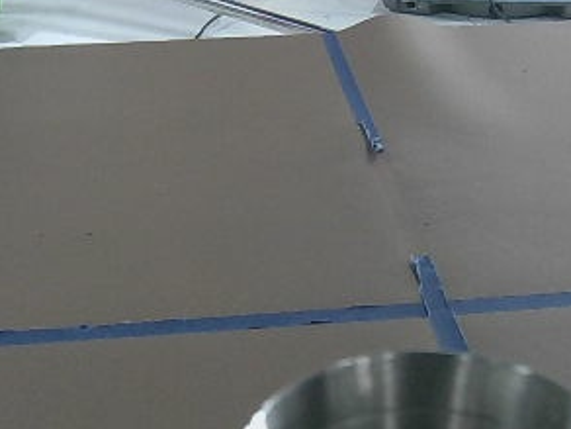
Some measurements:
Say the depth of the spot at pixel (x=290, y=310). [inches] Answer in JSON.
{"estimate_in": 13.9}

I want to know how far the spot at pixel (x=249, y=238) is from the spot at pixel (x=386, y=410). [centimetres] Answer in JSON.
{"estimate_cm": 24.3}

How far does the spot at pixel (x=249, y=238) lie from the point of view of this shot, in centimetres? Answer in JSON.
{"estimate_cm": 40.9}

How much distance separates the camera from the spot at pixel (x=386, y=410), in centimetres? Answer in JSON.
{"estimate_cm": 17.0}

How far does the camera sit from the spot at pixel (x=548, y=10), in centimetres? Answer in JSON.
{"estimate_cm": 113.1}

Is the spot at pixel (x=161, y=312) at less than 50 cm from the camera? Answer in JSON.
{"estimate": true}

